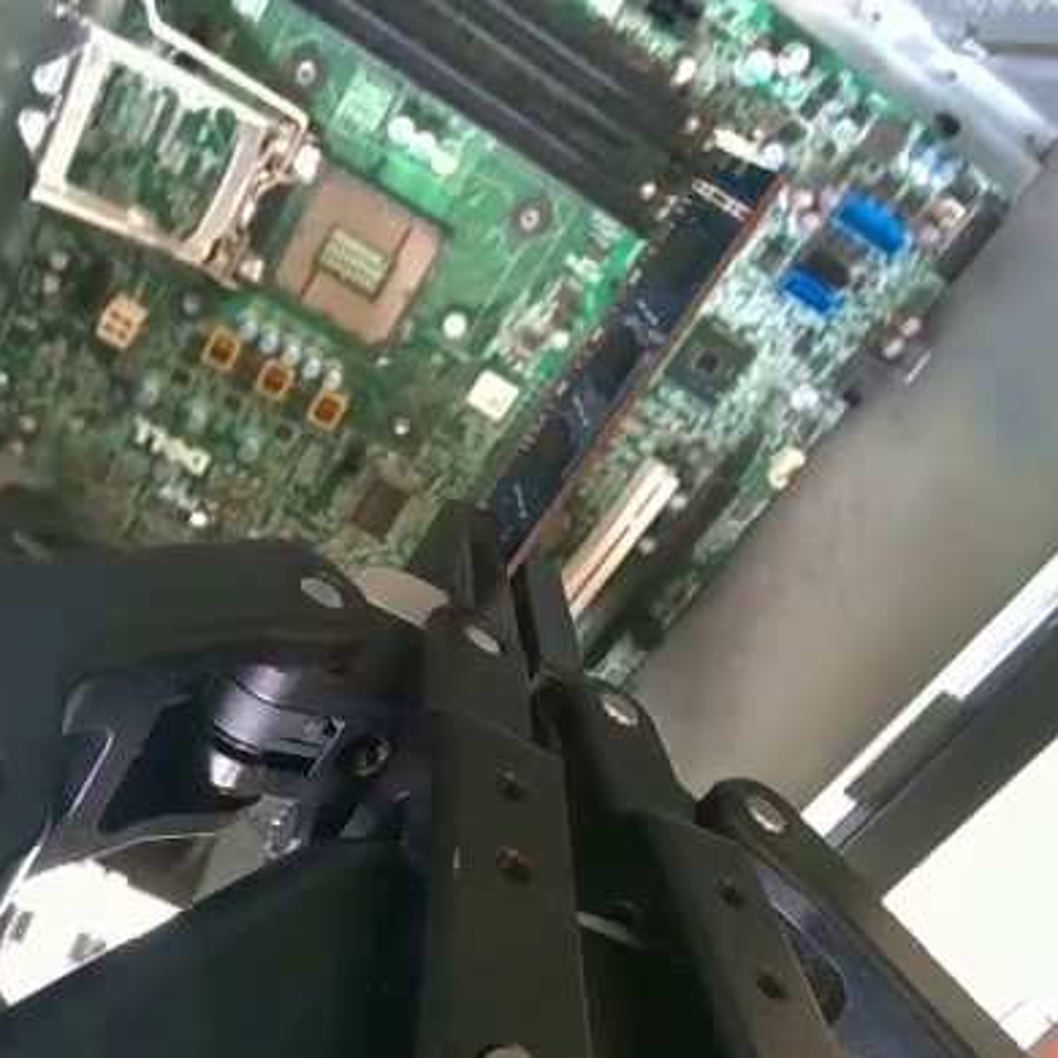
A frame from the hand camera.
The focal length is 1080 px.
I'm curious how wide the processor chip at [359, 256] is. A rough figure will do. 0.04m
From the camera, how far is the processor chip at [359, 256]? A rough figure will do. 0.32m
